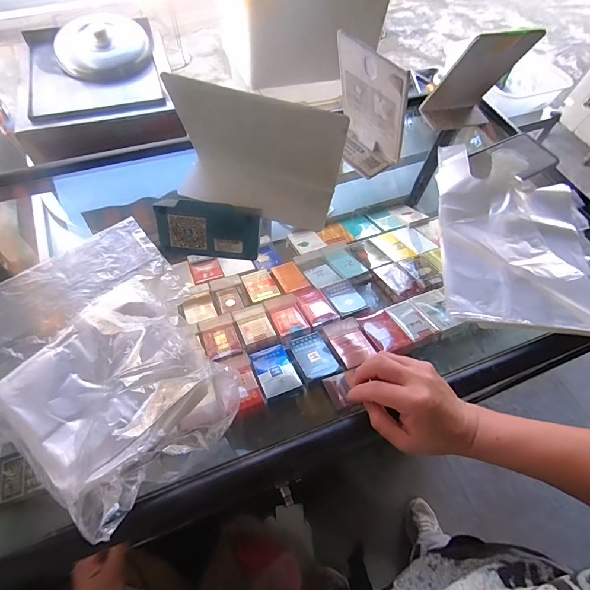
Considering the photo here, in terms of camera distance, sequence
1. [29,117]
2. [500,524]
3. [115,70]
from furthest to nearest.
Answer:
1. [500,524]
2. [115,70]
3. [29,117]

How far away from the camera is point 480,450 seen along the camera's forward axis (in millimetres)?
358

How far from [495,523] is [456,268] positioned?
1.196 meters

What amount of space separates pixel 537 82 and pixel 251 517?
5.895ft

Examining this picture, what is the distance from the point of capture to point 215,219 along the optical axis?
0.434m

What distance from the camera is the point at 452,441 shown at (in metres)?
0.354

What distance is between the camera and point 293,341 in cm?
61.2

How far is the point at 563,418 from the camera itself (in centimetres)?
153.7

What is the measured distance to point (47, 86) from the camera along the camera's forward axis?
840 millimetres

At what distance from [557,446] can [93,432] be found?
0.405 m

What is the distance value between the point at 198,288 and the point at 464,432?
51.8cm

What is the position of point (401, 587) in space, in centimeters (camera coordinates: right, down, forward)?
(9.6, 26.3, 34.9)

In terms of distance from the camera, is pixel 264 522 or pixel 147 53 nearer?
pixel 147 53

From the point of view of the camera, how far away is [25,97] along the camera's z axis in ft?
2.625

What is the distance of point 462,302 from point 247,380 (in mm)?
311

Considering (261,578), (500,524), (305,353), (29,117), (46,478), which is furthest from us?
(500,524)

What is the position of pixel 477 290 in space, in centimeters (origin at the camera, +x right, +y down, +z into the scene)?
(22.5, -0.7, 47.2)

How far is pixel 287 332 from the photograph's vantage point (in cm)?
62.7

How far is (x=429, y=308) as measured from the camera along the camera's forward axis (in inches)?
25.29

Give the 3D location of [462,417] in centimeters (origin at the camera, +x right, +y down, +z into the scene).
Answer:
(16.0, 11.6, 36.7)

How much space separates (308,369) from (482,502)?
3.626ft

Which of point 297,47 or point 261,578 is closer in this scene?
point 297,47

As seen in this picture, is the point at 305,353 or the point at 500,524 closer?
the point at 305,353
